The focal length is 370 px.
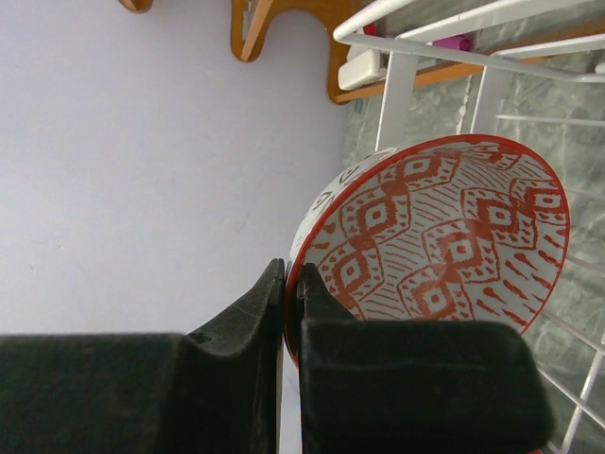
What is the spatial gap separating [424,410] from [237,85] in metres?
0.56

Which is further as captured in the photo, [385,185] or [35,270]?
[35,270]

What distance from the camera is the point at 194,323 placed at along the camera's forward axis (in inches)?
24.42

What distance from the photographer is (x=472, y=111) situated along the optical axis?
0.28 m

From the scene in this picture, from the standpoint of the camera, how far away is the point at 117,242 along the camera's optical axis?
0.56 m

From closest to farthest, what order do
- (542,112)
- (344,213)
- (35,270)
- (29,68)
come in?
1. (344,213)
2. (542,112)
3. (29,68)
4. (35,270)

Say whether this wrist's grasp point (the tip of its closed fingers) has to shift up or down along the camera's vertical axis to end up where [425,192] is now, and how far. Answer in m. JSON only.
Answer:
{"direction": "up", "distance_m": 0.032}

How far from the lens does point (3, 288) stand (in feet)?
1.78

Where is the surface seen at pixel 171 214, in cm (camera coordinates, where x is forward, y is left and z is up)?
(56.4, 21.0, 1.5)

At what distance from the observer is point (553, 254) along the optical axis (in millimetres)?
163

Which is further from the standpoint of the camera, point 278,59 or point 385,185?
point 278,59

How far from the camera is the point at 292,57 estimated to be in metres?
0.54

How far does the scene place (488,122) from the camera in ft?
0.62

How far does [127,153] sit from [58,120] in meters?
0.10

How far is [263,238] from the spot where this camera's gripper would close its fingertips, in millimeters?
461

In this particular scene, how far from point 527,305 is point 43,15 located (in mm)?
609

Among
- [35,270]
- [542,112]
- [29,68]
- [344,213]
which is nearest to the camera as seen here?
[344,213]

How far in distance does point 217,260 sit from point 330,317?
0.54 m

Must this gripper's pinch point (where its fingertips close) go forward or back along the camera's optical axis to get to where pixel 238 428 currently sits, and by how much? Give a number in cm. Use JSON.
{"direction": "back", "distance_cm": 10.1}

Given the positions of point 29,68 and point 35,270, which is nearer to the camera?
point 29,68

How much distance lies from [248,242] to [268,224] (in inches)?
1.75

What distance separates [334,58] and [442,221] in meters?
0.40

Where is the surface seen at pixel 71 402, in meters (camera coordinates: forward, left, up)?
(0.030, 0.019, -0.014)

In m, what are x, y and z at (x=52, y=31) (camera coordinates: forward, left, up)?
(0.472, 0.330, 0.247)

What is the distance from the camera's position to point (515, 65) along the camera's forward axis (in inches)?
6.98

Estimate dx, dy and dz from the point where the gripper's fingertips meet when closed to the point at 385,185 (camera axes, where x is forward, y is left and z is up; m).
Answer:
(0.017, -0.037, 0.034)

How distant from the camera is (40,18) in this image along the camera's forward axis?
18.36 inches
